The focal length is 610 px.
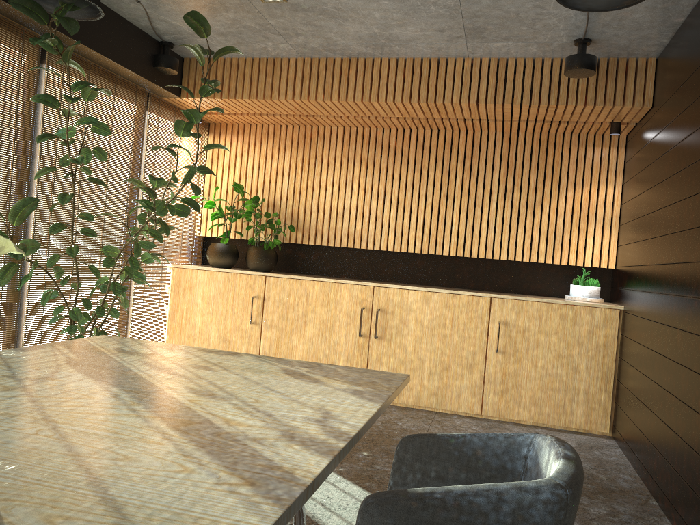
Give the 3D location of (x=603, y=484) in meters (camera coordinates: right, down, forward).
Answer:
(1.87, 1.64, 4.47)

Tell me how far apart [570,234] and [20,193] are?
214 inches

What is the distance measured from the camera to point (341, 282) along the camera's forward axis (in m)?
6.53

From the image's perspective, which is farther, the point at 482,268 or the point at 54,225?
the point at 482,268

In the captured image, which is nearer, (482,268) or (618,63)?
(618,63)

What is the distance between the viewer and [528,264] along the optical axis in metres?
6.86

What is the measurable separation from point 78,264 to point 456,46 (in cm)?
378

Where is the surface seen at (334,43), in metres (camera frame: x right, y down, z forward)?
(-0.14, -2.04, 5.66)

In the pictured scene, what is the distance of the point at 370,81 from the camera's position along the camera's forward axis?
5.98m

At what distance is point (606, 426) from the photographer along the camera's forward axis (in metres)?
5.88

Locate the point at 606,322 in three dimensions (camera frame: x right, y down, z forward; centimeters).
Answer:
(250, 59, 589)

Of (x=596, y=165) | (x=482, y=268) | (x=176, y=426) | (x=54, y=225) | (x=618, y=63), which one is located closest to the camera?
(x=176, y=426)

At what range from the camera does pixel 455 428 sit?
5.70m

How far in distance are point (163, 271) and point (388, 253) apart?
2.61m

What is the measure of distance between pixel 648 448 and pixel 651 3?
3239 millimetres

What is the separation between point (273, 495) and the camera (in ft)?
4.59

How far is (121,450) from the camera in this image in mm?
1609

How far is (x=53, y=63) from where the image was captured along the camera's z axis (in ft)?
16.4

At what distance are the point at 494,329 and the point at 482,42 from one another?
109 inches

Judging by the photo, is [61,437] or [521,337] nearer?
[61,437]

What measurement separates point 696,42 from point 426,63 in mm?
2375

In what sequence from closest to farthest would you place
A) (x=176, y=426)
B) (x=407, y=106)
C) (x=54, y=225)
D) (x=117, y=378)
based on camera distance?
(x=176, y=426), (x=117, y=378), (x=54, y=225), (x=407, y=106)

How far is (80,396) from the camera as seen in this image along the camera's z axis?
212 cm
